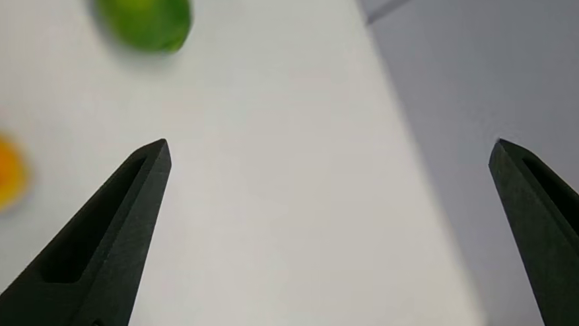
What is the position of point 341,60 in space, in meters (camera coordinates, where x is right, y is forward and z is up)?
(0.058, 0.482, 0.114)

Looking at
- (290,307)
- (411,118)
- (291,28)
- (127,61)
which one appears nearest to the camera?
(127,61)

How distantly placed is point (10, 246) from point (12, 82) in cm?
11.9

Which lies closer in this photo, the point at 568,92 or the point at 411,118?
the point at 568,92

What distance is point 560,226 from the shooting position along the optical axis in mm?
92

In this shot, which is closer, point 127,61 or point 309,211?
point 127,61

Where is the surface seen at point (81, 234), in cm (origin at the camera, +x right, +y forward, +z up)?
(-4.4, 9.0, -1.5)

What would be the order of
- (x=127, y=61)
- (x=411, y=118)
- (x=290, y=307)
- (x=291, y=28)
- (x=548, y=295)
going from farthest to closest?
(x=411, y=118)
(x=291, y=28)
(x=290, y=307)
(x=127, y=61)
(x=548, y=295)

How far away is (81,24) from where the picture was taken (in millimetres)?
348

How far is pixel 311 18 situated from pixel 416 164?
20.8 cm

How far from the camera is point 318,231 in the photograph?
43.8cm

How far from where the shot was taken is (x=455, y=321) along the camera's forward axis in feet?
1.703

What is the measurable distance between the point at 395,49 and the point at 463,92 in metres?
0.092

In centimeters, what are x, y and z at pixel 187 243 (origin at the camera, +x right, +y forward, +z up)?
(-8.8, 36.8, -6.9)

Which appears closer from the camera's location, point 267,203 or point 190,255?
point 190,255

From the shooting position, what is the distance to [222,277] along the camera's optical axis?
0.380m

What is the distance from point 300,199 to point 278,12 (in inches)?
7.63

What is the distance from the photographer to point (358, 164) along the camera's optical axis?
1.560 feet

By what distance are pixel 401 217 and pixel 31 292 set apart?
45.8cm

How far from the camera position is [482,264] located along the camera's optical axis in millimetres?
503

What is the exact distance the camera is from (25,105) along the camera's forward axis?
1.046 feet

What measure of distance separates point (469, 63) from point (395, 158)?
0.130m

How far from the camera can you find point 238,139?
40.7cm
